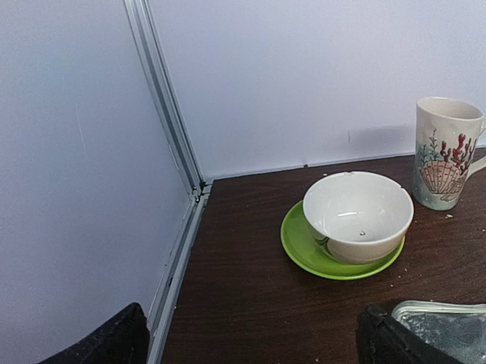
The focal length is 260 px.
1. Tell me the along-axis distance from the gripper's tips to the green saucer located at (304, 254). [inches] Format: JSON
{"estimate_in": 6.3}
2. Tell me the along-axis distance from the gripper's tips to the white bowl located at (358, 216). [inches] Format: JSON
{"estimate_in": 7.5}
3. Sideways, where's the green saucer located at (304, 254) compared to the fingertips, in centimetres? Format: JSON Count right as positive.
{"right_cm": 5.9}
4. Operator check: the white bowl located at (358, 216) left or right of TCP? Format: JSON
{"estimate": "right"}
